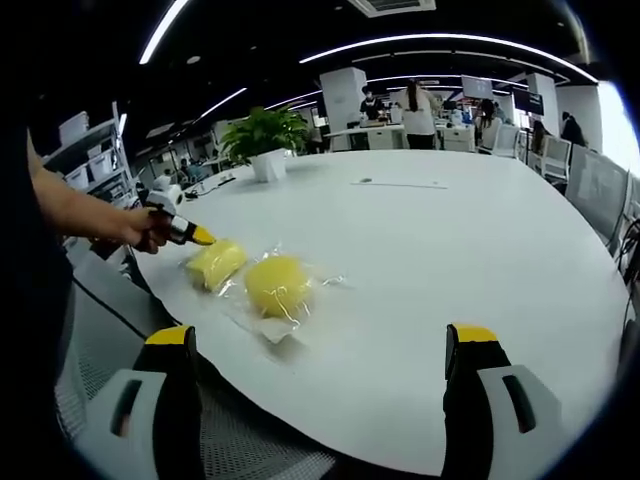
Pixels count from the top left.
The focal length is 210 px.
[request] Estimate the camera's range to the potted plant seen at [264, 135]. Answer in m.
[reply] around 0.734 metres
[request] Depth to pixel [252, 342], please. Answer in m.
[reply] around 0.208 metres
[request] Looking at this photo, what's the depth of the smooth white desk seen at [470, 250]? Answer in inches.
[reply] around 10.2 inches
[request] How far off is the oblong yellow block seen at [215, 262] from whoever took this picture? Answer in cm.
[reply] around 31.6 centimetres
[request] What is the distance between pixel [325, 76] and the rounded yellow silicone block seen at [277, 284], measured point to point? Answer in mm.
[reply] around 5803 millimetres
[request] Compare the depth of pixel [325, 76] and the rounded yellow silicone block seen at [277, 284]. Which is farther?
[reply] pixel [325, 76]
